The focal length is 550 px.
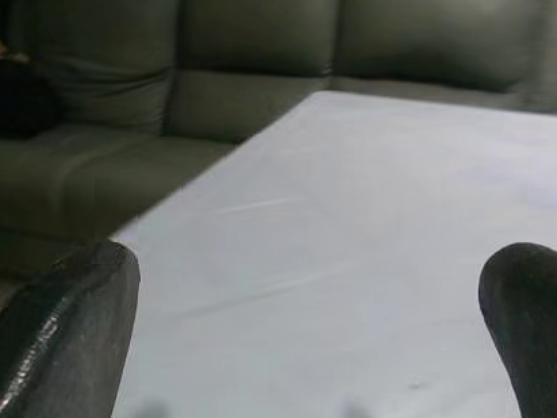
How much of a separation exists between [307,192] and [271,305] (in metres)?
0.171

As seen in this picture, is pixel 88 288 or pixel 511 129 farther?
pixel 511 129

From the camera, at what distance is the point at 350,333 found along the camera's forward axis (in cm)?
26.5

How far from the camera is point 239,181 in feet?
1.490

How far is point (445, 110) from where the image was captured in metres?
0.843

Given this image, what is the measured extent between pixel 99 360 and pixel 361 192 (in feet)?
1.256

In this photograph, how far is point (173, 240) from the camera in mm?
345

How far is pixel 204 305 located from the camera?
0.918 feet

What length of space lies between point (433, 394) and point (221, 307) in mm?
111

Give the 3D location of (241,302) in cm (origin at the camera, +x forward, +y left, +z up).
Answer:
(28.3, 1.9, -4.9)

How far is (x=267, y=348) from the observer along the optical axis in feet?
0.819

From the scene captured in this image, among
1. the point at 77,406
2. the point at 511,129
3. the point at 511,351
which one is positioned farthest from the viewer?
the point at 511,129

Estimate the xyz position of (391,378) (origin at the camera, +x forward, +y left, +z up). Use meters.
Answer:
(0.235, -0.049, -0.073)

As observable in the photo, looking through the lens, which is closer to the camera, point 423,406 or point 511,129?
point 423,406

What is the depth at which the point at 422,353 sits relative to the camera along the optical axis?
0.253m

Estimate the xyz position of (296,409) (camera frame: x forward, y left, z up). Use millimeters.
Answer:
(214, -7, -79)

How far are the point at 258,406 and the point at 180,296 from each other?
89 mm

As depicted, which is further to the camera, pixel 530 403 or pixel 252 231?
pixel 252 231

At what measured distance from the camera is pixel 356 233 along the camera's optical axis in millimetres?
375

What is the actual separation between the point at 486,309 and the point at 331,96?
29.47 inches

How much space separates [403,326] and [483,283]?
17.5 centimetres

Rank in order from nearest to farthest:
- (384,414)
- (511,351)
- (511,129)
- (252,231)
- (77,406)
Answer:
1. (77,406)
2. (511,351)
3. (384,414)
4. (252,231)
5. (511,129)

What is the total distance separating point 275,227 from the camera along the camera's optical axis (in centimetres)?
37.3
